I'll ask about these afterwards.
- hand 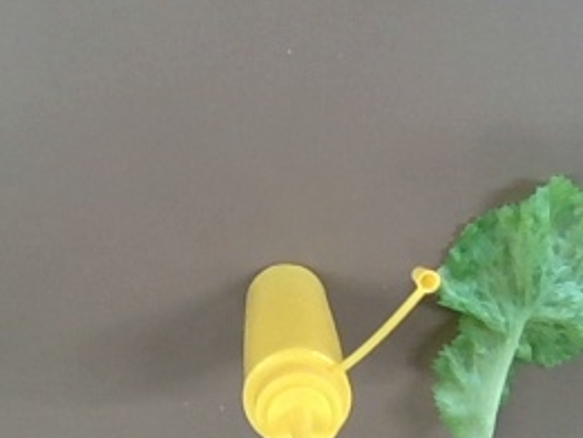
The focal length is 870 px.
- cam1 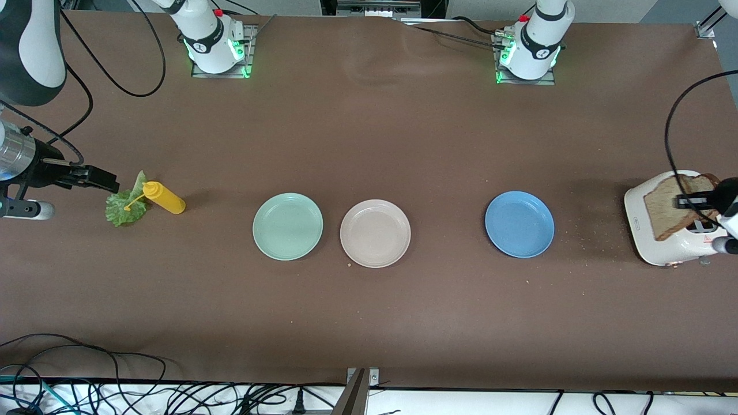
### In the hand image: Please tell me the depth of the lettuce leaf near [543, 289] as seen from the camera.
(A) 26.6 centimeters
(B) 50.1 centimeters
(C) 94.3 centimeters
(B)

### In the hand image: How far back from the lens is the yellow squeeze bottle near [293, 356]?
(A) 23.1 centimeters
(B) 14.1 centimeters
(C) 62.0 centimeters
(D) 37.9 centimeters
(D)

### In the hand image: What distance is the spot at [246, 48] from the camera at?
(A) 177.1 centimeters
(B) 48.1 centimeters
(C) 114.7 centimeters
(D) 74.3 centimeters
(B)

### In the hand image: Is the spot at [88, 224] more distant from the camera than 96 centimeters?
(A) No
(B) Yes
(A)

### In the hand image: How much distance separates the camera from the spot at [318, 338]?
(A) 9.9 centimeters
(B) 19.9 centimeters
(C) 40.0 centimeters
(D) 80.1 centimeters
(C)

